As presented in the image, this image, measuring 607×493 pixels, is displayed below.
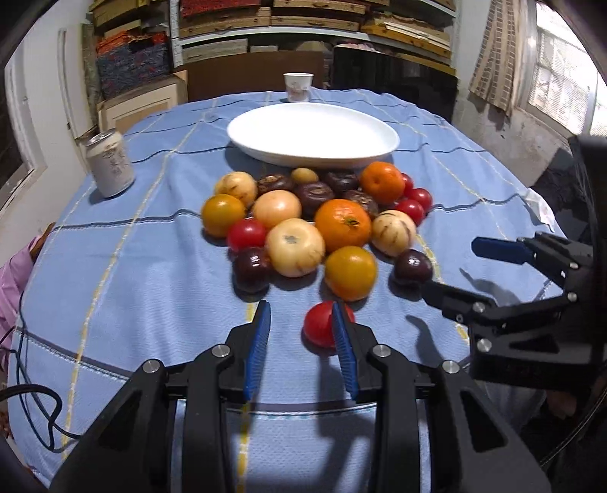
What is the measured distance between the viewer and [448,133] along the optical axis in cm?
43.4

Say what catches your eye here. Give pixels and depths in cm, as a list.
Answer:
- blue tablecloth [133, 284]: 16.2 cm
- white plate [266, 152]: 23.9 cm
- yellow tomato [351, 273]: 14.6 cm
- red tomato [321, 328]: 12.7 cm

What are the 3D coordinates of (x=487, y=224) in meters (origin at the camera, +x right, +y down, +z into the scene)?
(0.242, -0.033, 0.229)

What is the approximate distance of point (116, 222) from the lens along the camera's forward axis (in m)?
0.216

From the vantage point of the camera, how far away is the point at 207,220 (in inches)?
7.21

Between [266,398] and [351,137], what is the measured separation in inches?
14.94

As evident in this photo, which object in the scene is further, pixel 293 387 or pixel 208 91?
pixel 208 91

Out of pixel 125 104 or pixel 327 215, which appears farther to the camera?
pixel 125 104

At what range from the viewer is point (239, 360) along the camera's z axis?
0.238 ft

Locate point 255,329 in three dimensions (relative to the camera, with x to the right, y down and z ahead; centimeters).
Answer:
(-1.8, 3.2, 8.9)

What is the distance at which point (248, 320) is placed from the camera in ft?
0.497

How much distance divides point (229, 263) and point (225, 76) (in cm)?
138.9

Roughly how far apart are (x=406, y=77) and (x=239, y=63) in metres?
1.804

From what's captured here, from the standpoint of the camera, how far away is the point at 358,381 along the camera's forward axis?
0.208 ft

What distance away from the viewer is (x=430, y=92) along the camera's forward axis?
3.932 ft

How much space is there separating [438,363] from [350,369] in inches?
4.03

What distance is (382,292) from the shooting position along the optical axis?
0.553 ft

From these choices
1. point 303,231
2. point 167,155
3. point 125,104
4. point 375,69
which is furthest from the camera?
point 375,69
